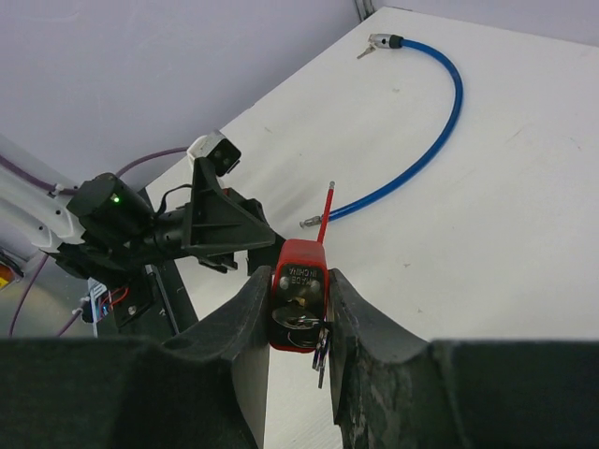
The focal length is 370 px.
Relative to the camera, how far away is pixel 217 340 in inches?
2.92

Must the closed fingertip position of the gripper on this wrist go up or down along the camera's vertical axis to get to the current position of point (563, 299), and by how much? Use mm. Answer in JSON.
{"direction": "down", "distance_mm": 51}

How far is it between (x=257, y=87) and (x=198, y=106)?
0.498ft

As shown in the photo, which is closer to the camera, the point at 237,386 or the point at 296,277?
the point at 237,386

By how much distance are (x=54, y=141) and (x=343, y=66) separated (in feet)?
2.035

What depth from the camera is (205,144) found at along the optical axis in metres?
0.423

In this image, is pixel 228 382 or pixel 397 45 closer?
pixel 228 382

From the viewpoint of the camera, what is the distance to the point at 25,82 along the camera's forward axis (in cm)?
67.1

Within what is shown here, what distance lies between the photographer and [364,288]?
1.481 ft

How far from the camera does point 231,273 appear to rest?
558 mm

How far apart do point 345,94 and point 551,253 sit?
0.474 metres

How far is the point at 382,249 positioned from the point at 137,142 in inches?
25.00

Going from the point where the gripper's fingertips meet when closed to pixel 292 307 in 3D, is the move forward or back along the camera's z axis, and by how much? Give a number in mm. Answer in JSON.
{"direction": "back", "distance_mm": 29}

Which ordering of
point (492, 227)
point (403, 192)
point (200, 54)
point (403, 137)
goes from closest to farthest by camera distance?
point (492, 227)
point (403, 192)
point (403, 137)
point (200, 54)

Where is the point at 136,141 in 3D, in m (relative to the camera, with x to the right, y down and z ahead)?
(-0.377, -0.197, 0.825)

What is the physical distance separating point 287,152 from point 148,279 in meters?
0.329

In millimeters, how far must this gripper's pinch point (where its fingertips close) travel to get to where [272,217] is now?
448

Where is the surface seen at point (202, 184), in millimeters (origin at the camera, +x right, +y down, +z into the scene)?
(-99, -44, 364)

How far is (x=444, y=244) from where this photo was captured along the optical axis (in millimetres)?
442

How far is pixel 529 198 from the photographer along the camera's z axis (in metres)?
0.431

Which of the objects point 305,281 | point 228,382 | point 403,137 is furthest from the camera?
point 403,137

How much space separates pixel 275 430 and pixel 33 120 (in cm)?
73.0

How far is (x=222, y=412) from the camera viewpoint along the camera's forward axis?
0.062 metres

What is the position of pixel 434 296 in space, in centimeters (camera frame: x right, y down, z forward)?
(14.8, 7.7, 41.0)

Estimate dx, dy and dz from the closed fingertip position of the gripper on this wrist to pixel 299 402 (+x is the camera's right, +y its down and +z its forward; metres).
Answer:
(-0.003, 0.173, 0.253)

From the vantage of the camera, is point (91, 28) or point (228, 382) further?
point (91, 28)

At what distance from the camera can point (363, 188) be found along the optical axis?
54.9cm
